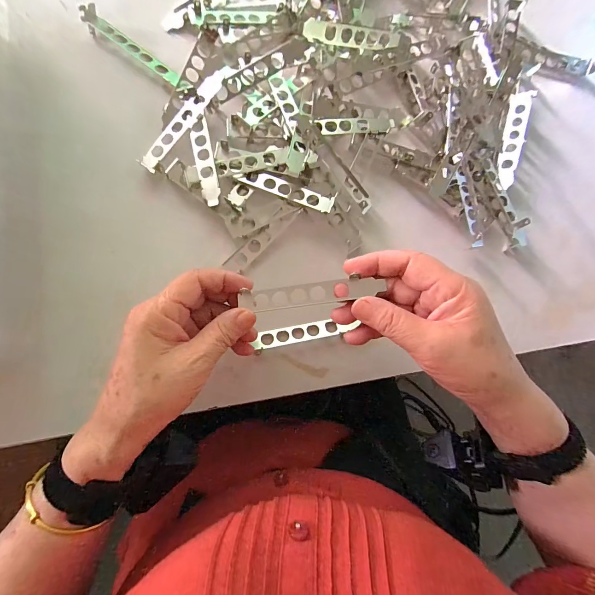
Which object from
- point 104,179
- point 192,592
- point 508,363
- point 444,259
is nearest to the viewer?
point 192,592

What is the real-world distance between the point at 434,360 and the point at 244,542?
0.561ft

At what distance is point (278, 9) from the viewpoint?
35.3 centimetres

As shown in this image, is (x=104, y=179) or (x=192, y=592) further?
(x=104, y=179)

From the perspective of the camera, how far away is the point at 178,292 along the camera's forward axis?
9.35 inches

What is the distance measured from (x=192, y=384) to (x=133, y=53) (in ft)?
1.111

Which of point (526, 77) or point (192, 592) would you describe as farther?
point (526, 77)

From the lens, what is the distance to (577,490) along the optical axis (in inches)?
9.82

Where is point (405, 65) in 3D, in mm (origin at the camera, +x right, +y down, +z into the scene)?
(123, -263, 370)

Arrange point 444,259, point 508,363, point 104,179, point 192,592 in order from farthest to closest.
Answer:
point 444,259
point 104,179
point 508,363
point 192,592

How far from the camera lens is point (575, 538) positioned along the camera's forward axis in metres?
0.254

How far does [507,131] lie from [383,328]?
1.022 feet

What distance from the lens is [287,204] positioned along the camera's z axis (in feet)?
1.084

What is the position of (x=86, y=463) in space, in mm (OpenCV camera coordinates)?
(-138, 109, 214)

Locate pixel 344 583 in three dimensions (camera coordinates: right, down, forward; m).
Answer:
(0.027, 0.167, 0.190)

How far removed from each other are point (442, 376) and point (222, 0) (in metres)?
0.432

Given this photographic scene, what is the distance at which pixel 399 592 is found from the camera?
184 mm

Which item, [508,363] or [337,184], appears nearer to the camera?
[508,363]

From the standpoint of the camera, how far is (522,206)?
0.383m

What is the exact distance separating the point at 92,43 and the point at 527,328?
549mm

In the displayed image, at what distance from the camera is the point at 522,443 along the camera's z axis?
23.8 centimetres

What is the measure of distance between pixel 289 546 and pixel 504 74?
20.22 inches

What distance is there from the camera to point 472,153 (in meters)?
0.371
